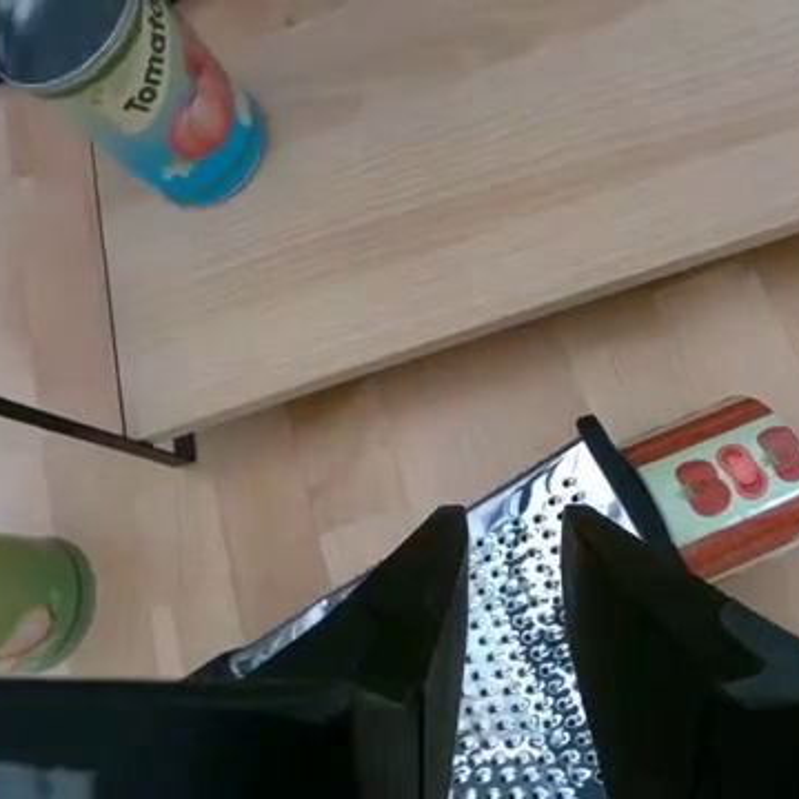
My hand camera: how far up or down to the metal grater located at <516, 633> from my aim (m)? Round it.
0.10 m down.
Sideways, where's the red-labelled can located at <726, 484> compared to the fingertips (m)? Round it.
0.09 m to the right.
how far till the fingertips are even with the red-labelled can located at <726, 484>
Give it in m. Round it.
0.13 m.
how far till the fingertips are even with the metal grater located at <516, 633>
Give it in m. Round it.
0.11 m.
The metal grater located at <516, 633>, left of the hand or right of it?
Right.
